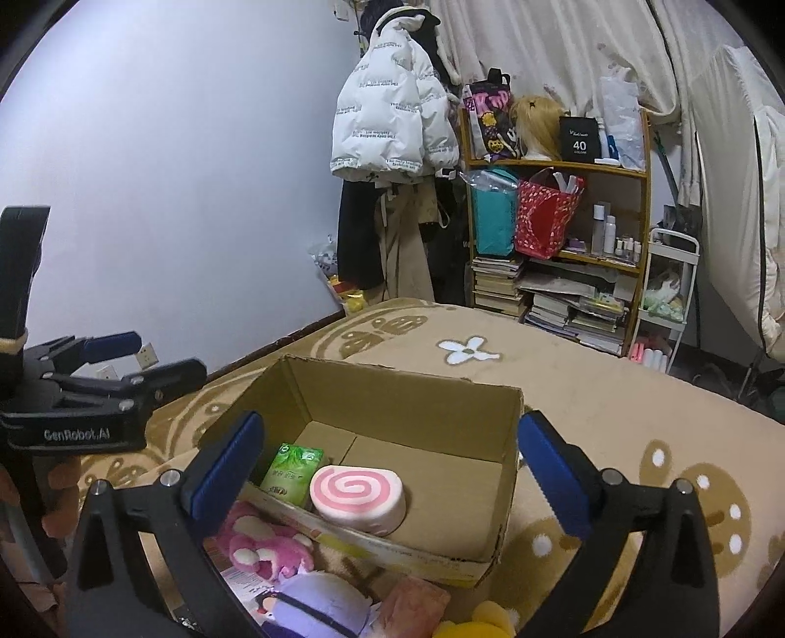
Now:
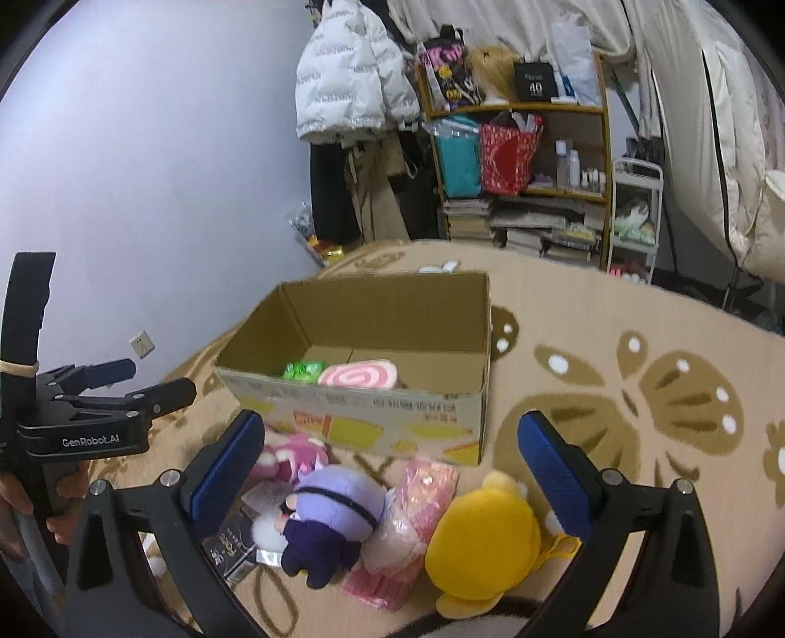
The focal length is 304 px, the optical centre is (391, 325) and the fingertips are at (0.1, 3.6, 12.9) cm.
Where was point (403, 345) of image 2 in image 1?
[412, 442]
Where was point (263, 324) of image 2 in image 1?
[260, 390]
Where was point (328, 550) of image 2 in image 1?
out of view
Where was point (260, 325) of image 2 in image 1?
[257, 391]
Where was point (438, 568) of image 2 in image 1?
out of view
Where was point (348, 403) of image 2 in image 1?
[340, 533]
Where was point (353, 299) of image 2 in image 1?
[364, 389]
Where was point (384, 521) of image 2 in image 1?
[364, 635]
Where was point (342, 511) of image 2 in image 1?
[321, 628]
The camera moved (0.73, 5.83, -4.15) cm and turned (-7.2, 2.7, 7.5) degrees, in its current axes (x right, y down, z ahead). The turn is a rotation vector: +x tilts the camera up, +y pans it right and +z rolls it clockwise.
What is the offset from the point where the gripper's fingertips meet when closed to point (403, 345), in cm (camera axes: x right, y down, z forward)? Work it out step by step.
Same point in image 1: (412, 442)
Lens distortion: too large to triangulate
Depth: about 36.4 cm
Right of the camera = (x - centre x) * depth / focal length = (403 - 391) * 36.4 / 304 = 1.4 cm
Down from the camera = (y - centre y) * depth / focal length = (345 - 325) * 36.4 / 304 = 2.4 cm
Offset = (right, down, depth) - fingertips = (1.4, 2.4, 36.4) - (0.1, 3.6, 12.9) = (1.3, -1.2, 23.5) cm
Is that point where the fingertips would close? no
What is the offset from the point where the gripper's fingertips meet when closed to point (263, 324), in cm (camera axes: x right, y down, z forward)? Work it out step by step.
Same point in image 1: (260, 390)
Lens distortion: too large to triangulate
Depth: about 32.2 cm
Right of the camera: about -14.5 cm
Down from the camera: about -0.1 cm
Offset = (right, down, depth) - fingertips = (-14.5, -0.1, 32.2) - (0.1, 3.6, 12.9) = (-14.6, -3.7, 19.3) cm
Is that point where the fingertips would close? no
